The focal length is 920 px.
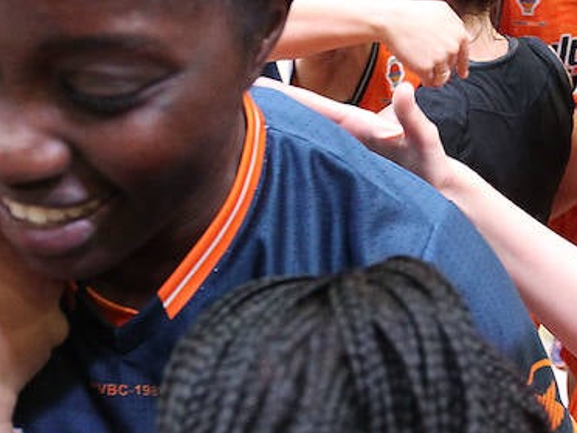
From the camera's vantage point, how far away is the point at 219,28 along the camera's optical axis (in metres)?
0.65

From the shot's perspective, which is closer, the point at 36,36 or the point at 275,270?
the point at 36,36

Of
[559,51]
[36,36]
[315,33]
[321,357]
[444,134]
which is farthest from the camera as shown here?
[559,51]

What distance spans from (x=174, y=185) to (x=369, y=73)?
1.26m

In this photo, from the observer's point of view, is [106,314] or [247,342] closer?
[247,342]

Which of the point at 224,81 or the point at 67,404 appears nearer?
the point at 224,81

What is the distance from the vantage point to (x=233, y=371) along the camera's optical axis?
1.65ft

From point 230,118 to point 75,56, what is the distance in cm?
14

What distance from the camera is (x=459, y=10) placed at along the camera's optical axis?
1771 mm

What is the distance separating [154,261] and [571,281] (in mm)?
484

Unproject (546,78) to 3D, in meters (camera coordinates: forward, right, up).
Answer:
(1.78, 0.51, 0.28)

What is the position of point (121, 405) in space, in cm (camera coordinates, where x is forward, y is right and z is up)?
(87, -15, -17)

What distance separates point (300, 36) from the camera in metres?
1.27

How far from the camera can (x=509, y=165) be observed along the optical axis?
1716 mm

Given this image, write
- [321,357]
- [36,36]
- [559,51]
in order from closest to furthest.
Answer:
[321,357] < [36,36] < [559,51]

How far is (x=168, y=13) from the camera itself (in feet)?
2.02

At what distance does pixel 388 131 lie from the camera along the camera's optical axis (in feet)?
3.61

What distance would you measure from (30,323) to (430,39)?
0.62 meters

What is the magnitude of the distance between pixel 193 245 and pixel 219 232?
1.4 inches

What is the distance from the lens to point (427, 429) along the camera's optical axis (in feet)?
1.58

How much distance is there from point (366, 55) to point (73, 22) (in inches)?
52.5

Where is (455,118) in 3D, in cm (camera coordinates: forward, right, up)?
(165, 30, 18)

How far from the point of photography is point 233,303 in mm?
565
